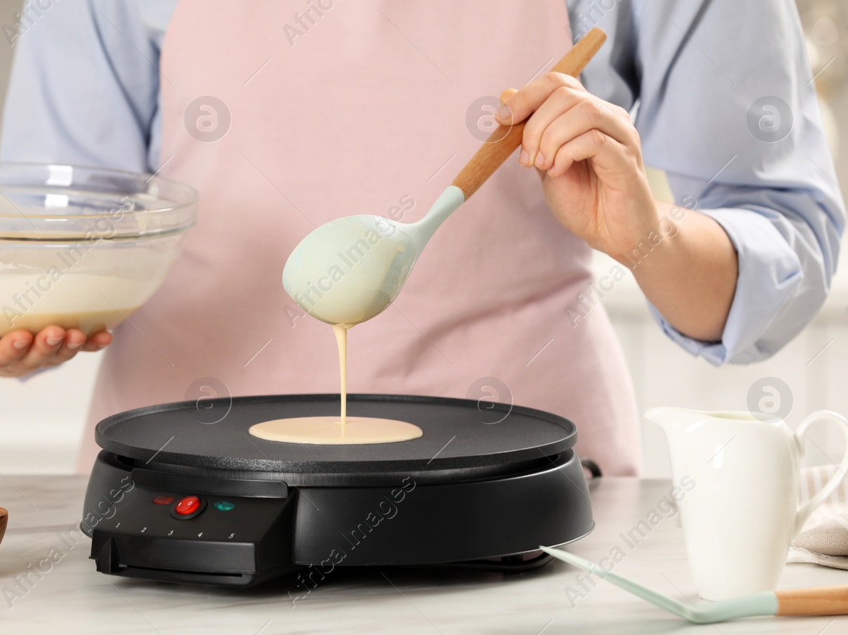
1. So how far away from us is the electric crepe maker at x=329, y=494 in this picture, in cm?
99.0 cm.
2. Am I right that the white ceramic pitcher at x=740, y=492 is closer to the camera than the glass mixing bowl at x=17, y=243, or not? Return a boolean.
True
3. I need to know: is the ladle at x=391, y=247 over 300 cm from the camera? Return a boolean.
False
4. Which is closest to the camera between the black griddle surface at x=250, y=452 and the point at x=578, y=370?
The black griddle surface at x=250, y=452.
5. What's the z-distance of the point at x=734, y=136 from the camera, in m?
1.398 m.
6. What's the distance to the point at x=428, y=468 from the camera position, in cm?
99.9 cm.
